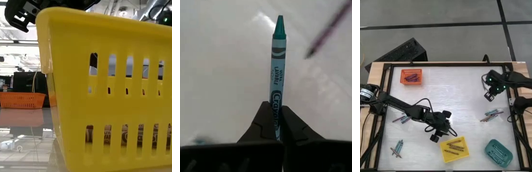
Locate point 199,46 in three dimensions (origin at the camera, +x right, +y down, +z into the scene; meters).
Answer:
(-0.083, -0.049, 0.196)

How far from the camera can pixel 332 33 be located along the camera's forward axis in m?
0.191

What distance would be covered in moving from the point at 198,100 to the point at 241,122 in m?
0.063

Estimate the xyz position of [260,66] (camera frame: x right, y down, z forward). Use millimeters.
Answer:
(-7, -24, 197)

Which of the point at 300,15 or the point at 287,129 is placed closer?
the point at 287,129

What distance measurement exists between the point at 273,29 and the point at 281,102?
0.399ft

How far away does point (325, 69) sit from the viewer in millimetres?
196

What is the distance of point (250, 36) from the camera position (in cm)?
19.3

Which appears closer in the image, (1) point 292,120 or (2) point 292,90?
(1) point 292,120

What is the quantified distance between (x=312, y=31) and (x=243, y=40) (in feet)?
0.276

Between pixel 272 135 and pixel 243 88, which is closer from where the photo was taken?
pixel 272 135

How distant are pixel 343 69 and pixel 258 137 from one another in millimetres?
169

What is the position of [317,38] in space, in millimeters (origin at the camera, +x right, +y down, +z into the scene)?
(61, -57, 192)

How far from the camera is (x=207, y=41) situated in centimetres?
19.5

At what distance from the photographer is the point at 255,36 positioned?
0.635ft

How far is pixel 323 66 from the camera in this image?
19.6 centimetres

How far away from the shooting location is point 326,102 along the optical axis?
7.88 inches

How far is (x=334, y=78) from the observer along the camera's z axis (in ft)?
0.646

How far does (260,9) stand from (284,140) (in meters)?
0.161

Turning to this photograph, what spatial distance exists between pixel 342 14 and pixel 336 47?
3.7 cm

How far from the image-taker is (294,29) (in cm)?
19.1
